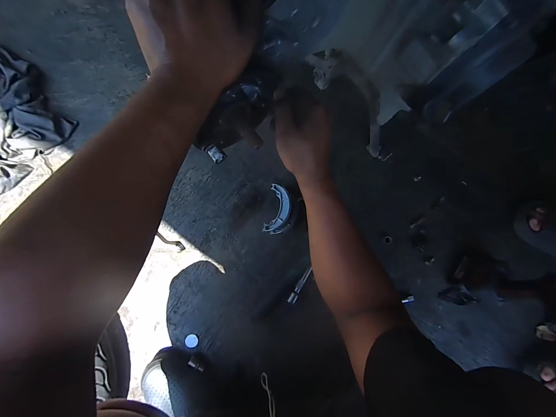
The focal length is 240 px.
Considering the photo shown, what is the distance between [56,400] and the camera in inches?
5.17

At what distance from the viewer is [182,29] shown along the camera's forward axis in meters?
0.18

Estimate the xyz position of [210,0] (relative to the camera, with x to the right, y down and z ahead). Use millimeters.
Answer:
(-52, -161, 183)

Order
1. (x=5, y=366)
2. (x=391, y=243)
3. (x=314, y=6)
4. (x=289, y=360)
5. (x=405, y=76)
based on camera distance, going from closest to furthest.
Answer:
(x=5, y=366) → (x=314, y=6) → (x=405, y=76) → (x=289, y=360) → (x=391, y=243)

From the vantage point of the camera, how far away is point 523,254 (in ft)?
2.10

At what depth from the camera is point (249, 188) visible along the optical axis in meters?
0.61

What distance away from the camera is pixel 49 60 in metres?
0.60

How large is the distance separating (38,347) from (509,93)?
40.34 inches

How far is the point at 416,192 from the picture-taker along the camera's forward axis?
2.118ft

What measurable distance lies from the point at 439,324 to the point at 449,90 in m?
0.57

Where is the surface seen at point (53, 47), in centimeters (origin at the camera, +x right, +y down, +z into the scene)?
(-57.7, -41.3, 61.0)

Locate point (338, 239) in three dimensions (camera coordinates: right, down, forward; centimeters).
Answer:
(8.1, 4.1, 31.5)

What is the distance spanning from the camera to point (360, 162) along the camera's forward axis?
64.8 centimetres

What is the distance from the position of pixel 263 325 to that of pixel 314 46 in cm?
58.1

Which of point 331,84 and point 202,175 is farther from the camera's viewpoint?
point 331,84

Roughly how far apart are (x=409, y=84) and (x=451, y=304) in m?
0.56

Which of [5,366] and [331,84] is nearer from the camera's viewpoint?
[5,366]

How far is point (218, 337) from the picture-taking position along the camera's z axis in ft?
1.83

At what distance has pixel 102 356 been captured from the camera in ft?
1.56

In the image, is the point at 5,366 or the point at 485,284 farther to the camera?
the point at 485,284

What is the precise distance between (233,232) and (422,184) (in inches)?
20.68

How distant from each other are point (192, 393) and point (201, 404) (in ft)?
0.09

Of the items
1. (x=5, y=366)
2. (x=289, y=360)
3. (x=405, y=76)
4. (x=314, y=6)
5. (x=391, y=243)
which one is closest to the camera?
(x=5, y=366)
